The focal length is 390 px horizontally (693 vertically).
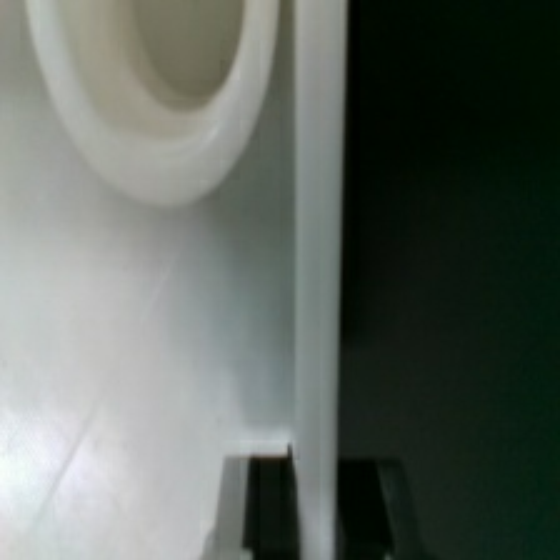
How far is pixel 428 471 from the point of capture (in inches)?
5.15
